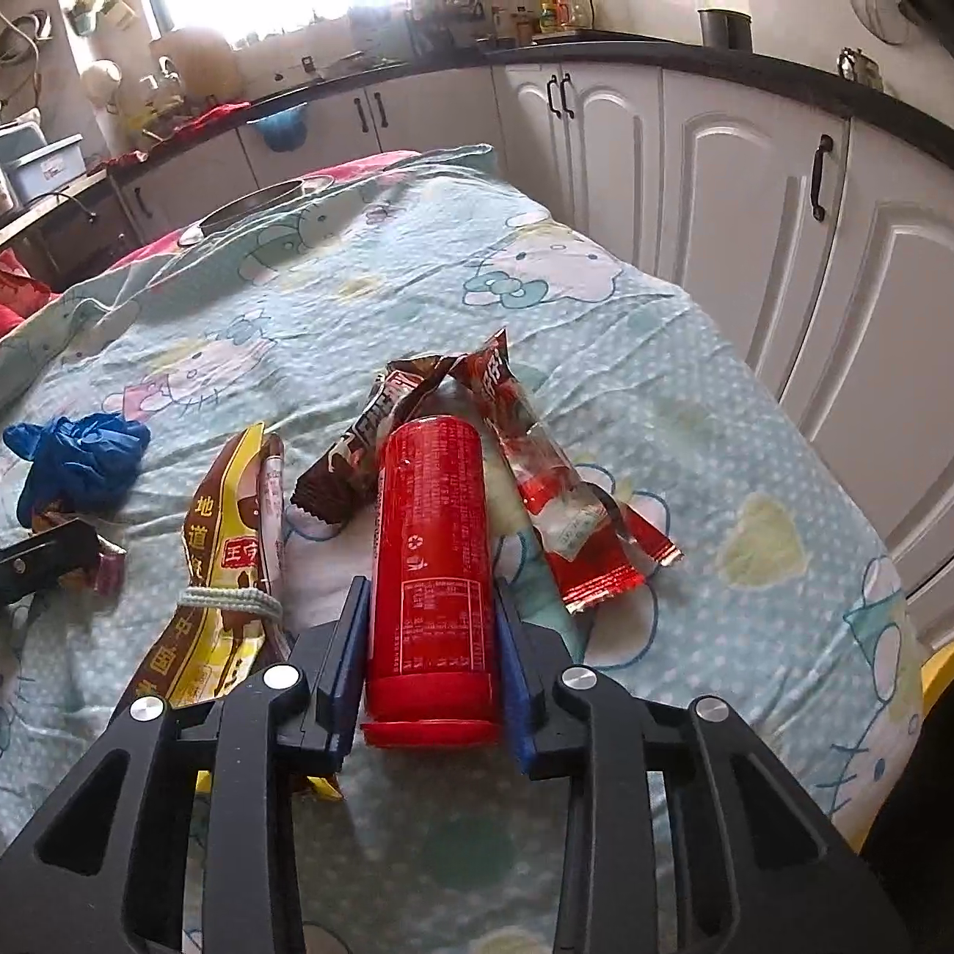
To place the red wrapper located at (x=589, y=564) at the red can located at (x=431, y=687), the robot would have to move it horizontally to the left in the image.
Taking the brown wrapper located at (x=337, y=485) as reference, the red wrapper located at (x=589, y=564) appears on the right side in the photo.
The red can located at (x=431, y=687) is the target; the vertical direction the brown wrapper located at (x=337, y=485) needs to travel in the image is down.
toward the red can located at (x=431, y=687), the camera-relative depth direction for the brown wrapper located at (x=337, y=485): closer
